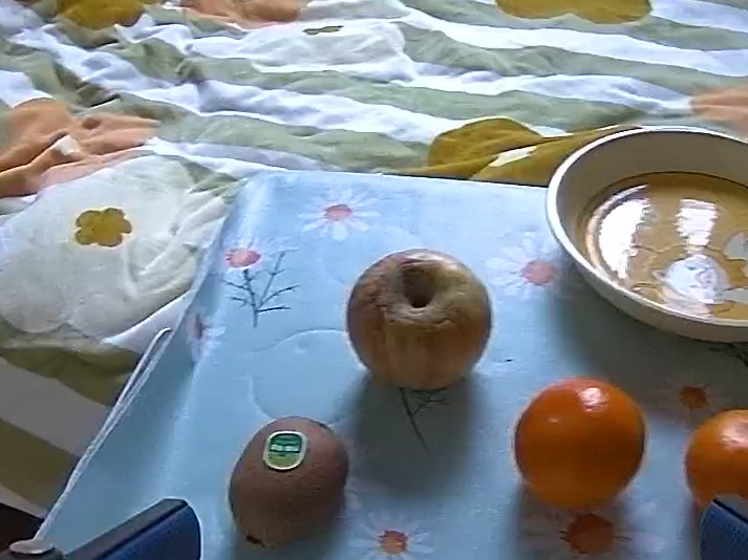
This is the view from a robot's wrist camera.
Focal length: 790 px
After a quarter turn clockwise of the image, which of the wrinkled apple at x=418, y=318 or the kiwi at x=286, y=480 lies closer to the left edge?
The kiwi.

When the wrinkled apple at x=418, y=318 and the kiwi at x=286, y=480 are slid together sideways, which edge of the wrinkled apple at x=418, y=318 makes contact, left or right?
Left.

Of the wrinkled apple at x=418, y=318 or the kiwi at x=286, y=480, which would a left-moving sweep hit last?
The kiwi.

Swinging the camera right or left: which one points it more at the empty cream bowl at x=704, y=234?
Right.

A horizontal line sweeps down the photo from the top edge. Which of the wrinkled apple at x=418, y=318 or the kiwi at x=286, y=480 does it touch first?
The wrinkled apple.

